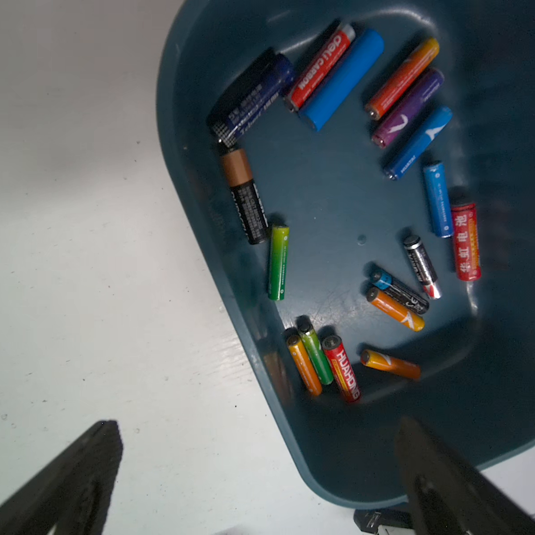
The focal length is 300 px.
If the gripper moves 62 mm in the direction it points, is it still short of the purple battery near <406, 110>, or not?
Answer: yes
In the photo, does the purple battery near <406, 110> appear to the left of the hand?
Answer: no
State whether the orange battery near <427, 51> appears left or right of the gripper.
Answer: right
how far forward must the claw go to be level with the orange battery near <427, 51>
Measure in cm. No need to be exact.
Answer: 12 cm
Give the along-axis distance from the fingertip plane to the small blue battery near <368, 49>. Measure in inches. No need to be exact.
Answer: 4 in
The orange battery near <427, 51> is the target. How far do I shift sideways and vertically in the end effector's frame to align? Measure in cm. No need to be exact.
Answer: right 8 cm; up 11 cm
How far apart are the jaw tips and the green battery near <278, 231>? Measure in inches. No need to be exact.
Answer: 4 in
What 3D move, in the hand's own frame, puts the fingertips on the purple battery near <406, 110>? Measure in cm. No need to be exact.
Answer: right 8 cm; up 8 cm; forward 11 cm
